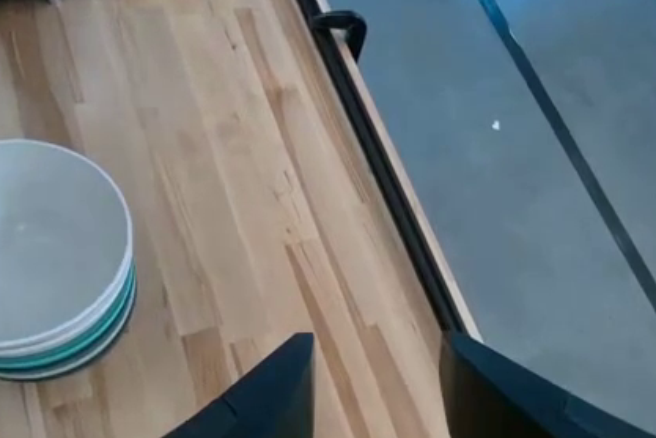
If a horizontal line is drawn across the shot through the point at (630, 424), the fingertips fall above it.
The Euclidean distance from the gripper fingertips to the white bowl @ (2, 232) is 0.38 meters.
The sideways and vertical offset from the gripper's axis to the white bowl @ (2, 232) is 0.26 meters to the left and 0.06 meters down.
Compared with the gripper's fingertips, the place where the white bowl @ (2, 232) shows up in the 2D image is higher.
